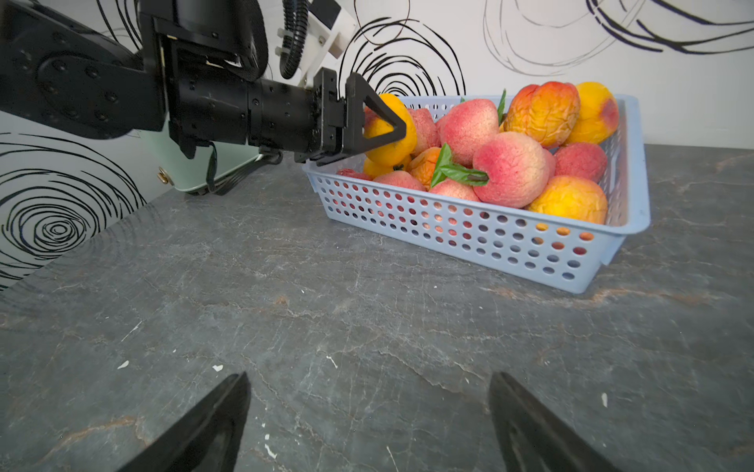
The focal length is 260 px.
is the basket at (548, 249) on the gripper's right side Yes.
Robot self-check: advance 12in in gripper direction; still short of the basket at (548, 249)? No.
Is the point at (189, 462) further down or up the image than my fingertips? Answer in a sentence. In the image, the point at (189, 462) appears further down.
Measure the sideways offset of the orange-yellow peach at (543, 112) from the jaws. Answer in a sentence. The TCP must translate sideways to align with the orange-yellow peach at (543, 112), by 17.9cm to the right.
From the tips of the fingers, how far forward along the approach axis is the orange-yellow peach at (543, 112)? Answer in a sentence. Ignoring sideways offset, the orange-yellow peach at (543, 112) is ahead of the fingertips along the gripper's axis by 23.6cm.
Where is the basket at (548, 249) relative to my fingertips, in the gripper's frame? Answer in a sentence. Measured from the fingertips in the tool frame, the basket at (548, 249) lies 15.3cm to the right, 2.4cm down and 13.6cm forward.
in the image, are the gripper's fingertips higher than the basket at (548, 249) No.
